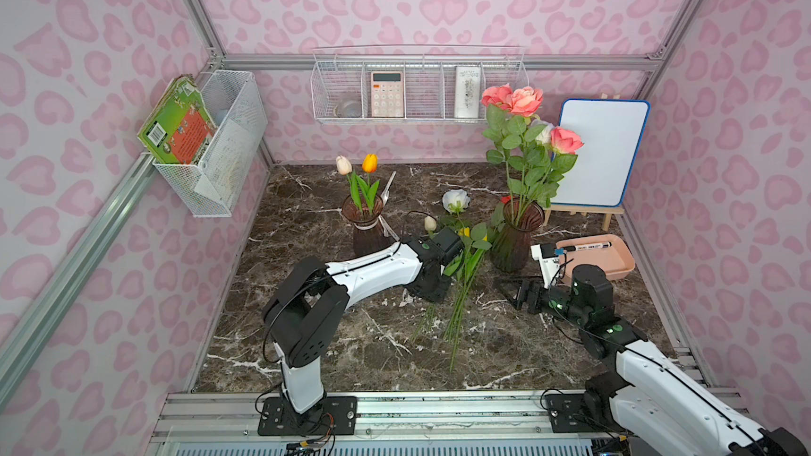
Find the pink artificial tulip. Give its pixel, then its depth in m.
(343, 164), 0.819 m
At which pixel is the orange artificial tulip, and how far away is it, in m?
(363, 194), 0.863 m
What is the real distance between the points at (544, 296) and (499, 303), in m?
0.208
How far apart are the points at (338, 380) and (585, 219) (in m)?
0.815
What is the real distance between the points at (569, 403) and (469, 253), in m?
0.407
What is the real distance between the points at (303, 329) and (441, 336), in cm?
46.8
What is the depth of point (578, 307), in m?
0.680
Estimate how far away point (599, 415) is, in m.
0.664
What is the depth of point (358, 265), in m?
0.539
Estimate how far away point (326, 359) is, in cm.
82.5
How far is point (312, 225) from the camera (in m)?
1.075
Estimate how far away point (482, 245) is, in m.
0.983
